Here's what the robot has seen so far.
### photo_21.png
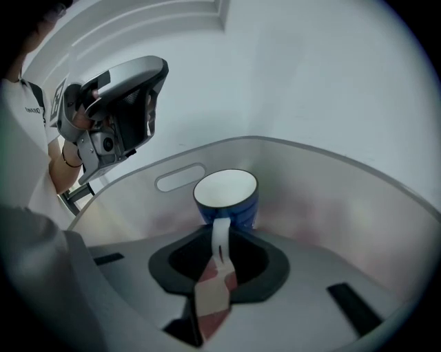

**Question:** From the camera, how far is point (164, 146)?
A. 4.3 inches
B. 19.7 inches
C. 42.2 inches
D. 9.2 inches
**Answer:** B

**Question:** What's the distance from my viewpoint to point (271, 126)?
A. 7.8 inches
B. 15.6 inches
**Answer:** B

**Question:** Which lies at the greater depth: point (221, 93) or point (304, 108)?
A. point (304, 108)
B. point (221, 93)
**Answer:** B

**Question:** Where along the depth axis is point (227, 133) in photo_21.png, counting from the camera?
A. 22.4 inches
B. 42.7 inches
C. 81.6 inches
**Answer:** A

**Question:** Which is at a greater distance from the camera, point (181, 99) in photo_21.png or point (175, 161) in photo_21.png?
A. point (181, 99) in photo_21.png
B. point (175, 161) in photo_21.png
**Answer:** A

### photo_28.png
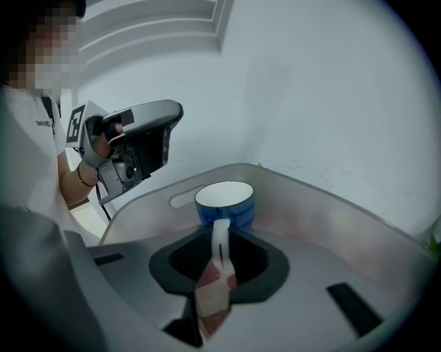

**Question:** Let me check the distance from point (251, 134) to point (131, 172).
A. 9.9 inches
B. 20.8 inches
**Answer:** B

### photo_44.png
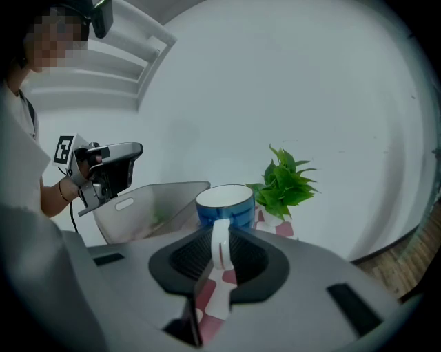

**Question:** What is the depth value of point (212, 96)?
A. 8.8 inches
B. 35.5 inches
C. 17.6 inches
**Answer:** C

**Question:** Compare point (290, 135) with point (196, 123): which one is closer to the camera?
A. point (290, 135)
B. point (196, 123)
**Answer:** A

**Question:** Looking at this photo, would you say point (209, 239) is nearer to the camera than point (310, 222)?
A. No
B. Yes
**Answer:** B

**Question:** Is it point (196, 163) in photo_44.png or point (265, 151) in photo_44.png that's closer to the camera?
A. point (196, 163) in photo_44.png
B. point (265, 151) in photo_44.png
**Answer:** B

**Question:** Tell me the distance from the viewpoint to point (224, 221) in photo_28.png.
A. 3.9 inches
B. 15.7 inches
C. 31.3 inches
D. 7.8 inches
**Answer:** A

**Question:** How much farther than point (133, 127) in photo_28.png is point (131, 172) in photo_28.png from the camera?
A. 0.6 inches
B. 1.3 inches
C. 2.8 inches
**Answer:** B

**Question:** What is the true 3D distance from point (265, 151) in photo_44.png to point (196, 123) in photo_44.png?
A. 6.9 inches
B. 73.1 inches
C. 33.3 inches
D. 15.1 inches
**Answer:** D

